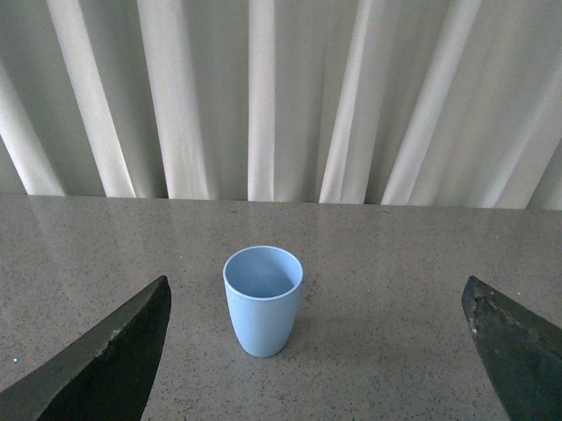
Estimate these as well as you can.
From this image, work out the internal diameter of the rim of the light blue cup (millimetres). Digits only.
75

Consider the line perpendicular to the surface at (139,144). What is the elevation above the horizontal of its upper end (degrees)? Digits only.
1

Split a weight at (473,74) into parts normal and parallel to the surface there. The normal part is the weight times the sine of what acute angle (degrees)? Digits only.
3

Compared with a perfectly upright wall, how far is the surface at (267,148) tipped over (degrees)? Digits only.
7

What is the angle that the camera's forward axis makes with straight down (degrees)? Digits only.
59

